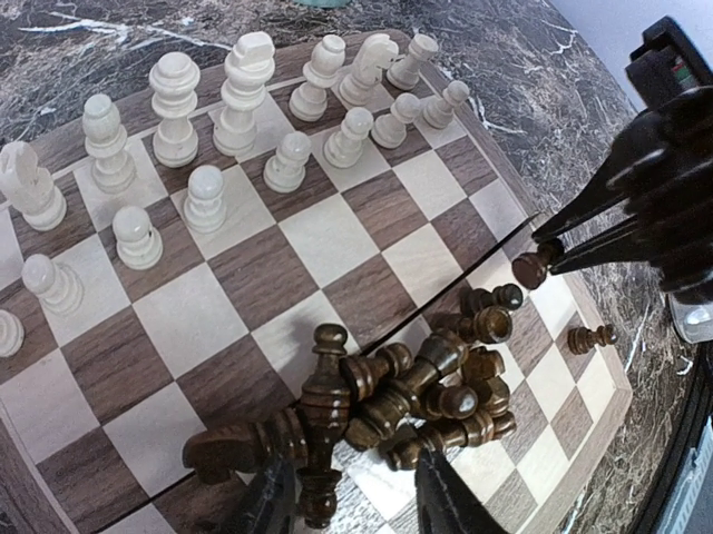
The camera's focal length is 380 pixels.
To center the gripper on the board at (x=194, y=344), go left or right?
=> Left.
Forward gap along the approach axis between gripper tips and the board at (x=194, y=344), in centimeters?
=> 3.6 cm.
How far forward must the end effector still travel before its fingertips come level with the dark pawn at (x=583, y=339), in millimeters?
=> 82 mm.
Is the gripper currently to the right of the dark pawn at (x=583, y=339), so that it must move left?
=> No.
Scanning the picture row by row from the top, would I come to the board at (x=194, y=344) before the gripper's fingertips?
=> Yes.
